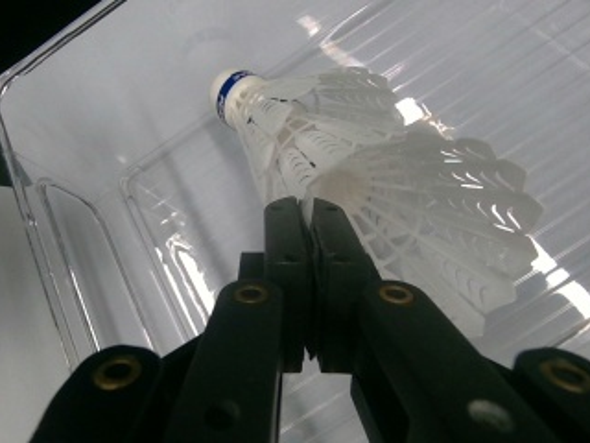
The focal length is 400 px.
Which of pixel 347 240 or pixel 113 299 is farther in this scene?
pixel 113 299

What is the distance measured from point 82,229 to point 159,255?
0.165 feet

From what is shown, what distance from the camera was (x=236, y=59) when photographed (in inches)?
8.34

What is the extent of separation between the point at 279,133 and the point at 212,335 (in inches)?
2.98

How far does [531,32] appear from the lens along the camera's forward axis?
17.9 cm

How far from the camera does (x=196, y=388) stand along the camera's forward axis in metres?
0.051

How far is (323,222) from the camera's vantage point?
0.315 feet

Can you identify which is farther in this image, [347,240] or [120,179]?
[120,179]

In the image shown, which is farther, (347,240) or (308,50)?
(308,50)

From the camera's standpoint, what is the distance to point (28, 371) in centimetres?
18.3

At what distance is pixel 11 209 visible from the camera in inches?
8.48

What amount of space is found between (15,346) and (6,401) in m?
0.025

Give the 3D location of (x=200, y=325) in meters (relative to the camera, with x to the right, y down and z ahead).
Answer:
(-0.041, 0.045, 0.171)

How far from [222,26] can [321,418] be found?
20.3 centimetres

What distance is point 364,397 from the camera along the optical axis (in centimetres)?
7.2

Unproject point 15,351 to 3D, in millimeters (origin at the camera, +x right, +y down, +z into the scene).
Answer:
(-138, 65, 188)

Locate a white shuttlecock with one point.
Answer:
(356, 174)

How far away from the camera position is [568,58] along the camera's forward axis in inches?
6.79
